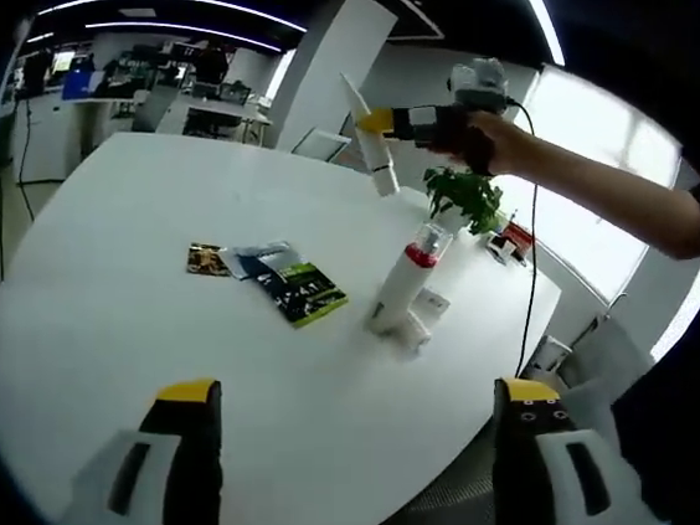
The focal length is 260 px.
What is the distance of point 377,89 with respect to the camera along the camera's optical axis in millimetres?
3123

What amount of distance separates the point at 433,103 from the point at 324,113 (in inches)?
50.94

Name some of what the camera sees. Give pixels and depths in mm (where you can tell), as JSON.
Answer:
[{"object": "white tube", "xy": [370, 142], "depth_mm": 296}, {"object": "small white box", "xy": [403, 329], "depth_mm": 373}, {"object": "green-black packet", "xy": [282, 278], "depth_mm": 366}, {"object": "green plant", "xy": [466, 196], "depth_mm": 945}, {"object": "cable", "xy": [534, 278]}, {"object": "white table", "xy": [106, 291]}]

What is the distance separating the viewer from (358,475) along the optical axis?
17.8 cm

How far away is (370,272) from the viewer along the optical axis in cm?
49.5

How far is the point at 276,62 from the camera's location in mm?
4898

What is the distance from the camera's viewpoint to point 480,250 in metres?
1.074

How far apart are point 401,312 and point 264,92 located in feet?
22.761

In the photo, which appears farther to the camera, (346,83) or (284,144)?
(284,144)

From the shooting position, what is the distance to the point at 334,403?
240 millimetres

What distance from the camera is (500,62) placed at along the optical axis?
6.224 ft

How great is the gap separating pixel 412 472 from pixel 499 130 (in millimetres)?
375

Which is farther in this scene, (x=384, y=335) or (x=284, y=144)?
(x=284, y=144)

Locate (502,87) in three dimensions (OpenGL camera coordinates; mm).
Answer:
(182, 214, -225)

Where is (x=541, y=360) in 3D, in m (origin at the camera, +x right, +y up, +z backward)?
(1.624, -0.836, -1.669)

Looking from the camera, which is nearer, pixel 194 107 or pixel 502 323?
pixel 502 323

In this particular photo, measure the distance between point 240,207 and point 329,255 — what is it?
0.212m

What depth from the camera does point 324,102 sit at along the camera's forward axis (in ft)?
8.364
